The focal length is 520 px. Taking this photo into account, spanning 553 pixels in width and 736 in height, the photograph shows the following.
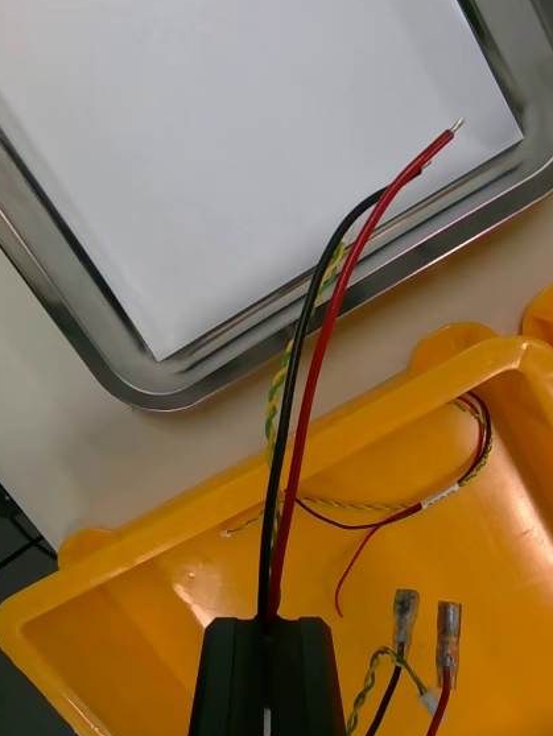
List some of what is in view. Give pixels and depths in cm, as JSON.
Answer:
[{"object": "metal tray", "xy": [543, 131], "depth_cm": 23.4}]

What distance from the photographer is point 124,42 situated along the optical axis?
243 mm

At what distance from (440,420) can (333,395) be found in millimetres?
60

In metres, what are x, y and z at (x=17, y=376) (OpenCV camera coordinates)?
(-0.149, 0.005, 0.297)

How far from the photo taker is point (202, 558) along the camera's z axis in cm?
31.9

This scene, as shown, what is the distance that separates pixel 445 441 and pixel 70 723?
257 mm

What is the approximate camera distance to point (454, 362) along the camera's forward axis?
212mm

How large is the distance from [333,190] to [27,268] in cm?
15.2

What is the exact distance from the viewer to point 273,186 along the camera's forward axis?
0.258m

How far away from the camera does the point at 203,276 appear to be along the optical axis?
0.271 m

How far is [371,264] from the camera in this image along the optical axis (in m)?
0.245

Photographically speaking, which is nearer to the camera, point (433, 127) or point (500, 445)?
point (433, 127)

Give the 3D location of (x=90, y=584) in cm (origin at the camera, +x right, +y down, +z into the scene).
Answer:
(-9.1, 10.6, 25.0)

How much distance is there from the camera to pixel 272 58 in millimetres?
242

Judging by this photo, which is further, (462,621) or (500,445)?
(462,621)

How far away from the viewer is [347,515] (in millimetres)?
305

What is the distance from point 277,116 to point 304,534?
22.9cm

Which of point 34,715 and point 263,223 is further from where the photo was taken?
point 34,715
